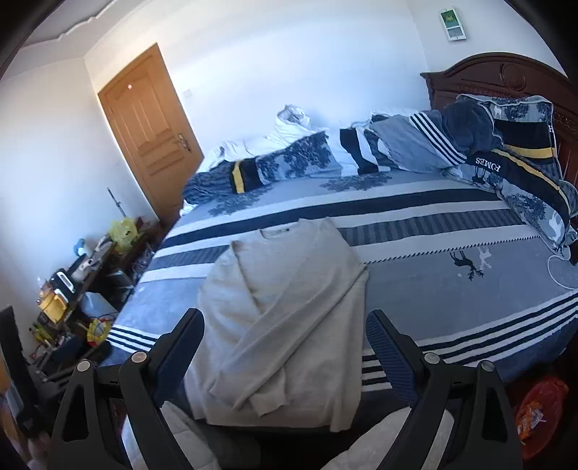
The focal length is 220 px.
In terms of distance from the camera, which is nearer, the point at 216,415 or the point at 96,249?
the point at 216,415

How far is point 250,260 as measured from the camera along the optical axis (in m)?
0.686

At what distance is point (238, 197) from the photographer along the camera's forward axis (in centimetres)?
116.4

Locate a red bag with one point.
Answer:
(538,404)

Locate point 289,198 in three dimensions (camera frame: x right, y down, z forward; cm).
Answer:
(1.8, -22.4, 95.9)

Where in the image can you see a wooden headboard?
(498, 75)

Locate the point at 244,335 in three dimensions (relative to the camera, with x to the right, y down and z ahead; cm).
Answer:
(-9.3, 19.2, 46.5)

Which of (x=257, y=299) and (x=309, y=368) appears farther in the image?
(x=257, y=299)

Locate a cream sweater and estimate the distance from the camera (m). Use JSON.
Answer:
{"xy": [289, 310], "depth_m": 0.491}

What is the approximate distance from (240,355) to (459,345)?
45.3 cm

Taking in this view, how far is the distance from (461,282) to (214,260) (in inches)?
30.35

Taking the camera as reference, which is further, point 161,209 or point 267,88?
point 161,209

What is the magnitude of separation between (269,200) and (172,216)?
2.071 metres

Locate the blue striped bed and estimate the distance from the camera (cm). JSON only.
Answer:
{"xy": [451, 289], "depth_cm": 40.1}

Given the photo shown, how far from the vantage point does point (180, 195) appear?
2359 mm

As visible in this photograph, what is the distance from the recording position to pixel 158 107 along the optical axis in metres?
1.663

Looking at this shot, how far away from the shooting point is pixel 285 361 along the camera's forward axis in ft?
1.318

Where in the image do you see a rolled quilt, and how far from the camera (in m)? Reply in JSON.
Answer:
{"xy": [415, 140], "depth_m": 0.692}

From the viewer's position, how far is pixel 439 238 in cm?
52.2

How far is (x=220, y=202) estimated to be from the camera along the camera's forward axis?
1.210 m

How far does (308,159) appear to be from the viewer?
1064 millimetres

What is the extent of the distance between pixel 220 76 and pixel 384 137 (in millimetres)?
1651
